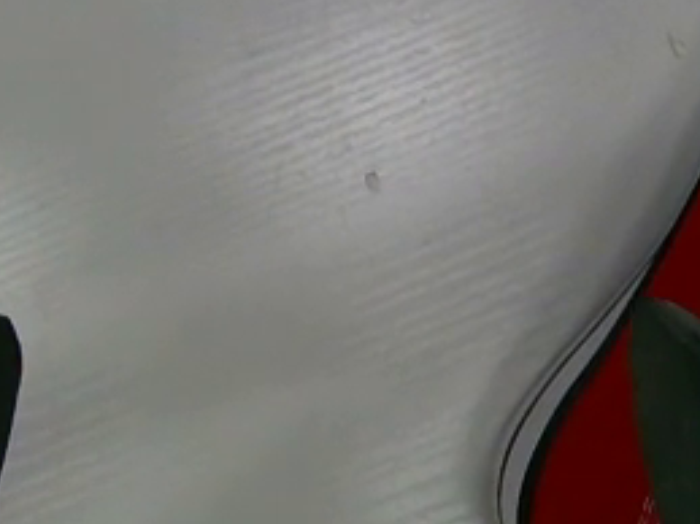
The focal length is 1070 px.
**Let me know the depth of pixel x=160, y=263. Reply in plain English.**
Looking through the camera, pixel x=160, y=263 is about 274 mm away.

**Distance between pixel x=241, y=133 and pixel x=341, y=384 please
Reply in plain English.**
The estimated distance from pixel x=341, y=384 to pixel x=241, y=133 is 70 mm.

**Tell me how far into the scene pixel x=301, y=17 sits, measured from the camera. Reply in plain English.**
From the viewpoint of this photo, pixel x=301, y=17 is 277 mm away.

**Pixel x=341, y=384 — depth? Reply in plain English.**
In camera coordinates, pixel x=341, y=384 has a depth of 280 mm.

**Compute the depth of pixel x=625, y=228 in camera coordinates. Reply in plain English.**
Pixel x=625, y=228 lies at roughly 287 mm from the camera.

